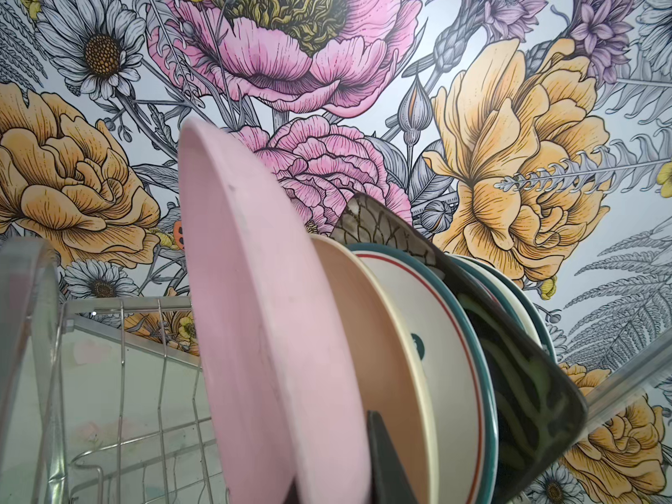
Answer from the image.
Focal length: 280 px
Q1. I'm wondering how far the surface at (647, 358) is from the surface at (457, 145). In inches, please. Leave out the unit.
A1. 22.6

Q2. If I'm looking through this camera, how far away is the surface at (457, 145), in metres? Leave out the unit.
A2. 0.410

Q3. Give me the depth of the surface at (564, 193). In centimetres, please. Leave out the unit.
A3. 42.8

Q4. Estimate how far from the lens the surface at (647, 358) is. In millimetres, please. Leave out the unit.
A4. 525

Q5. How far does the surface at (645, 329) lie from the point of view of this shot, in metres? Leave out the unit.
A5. 0.517

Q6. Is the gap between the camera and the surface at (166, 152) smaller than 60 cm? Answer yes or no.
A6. yes

